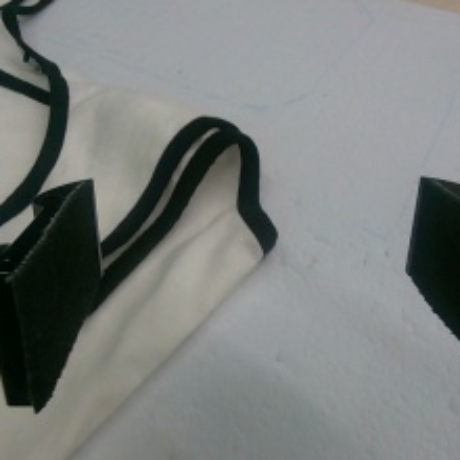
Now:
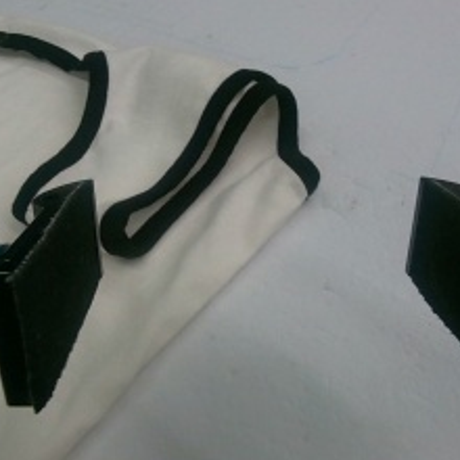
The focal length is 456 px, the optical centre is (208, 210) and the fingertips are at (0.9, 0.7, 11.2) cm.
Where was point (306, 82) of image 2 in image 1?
[274, 124]
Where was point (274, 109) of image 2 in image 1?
[236, 157]
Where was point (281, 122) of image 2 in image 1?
[242, 170]
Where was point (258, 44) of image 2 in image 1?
[228, 81]
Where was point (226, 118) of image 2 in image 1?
[183, 167]
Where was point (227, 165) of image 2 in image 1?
[181, 218]
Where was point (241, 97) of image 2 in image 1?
[199, 145]
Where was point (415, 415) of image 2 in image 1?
out of view
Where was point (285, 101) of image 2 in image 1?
[247, 150]
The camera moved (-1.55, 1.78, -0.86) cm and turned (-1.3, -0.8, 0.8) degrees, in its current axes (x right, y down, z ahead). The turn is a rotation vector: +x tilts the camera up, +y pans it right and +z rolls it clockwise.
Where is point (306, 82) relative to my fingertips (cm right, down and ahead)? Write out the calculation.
In image 1: (274, 124)
Lens distortion: small
Without the rotation = (274, 124) rotated by (1.3, 0.8, -0.8) degrees = (280, 112)
Shift in y = 112 − 82 = 30 px
Pixels from centre = 112 − 210 = -98 px
Depth = (focal length × move down − pixels from centre × move ahead) / shift = (456 × 1.78 − (-98) × (-0.86)) / 30 = (811.68 − 84.28) / 30 = 727.4 / 30 = 24.2 cm
Right of the camera = (x − centre x) × depth / focal length = (306 − 208) × 24.2 / 456 = 5.2 cm
Down from the camera = (y − centre y) × depth / focal length = (82 − 210) × 24.2 / 456 = -6.8 cm
Offset = (right, down, depth) − fingertips = (5.2, -6.8, 24.2) − (0.9, 0.7, 11.2) = (4.3, -7.5, 13.0) cm
If I closed now, would that point be between the fingertips? no
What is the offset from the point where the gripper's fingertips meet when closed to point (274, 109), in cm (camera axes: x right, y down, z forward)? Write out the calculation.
In image 1: (236, 157)
Lens distortion: small
Without the rotation = (236, 157) rotated by (1.3, 0.8, -0.8) degrees = (242, 146)
Shift in y = 146 − 109 = 37 px
Pixels from centre = 146 − 210 = -64 px
Depth = (focal length × move down − pixels from centre × move ahead) / shift = (456 × 1.78 − (-64) × (-0.86)) / 37 = (811.68 − 55.04) / 37 = 756.64 / 37 = 20.4 cm
Right of the camera = (x − centre x) × depth / focal length = (274 − 208) × 20.4 / 456 = 3.0 cm
Down from the camera = (y − centre y) × depth / focal length = (109 − 210) × 20.4 / 456 = -4.5 cm
Offset = (right, down, depth) − fingertips = (3.0, -4.5, 20.4) − (0.9, 0.7, 11.2) = (2.1, -5.2, 9.2) cm
If I closed now, would that point be between the fingertips? no
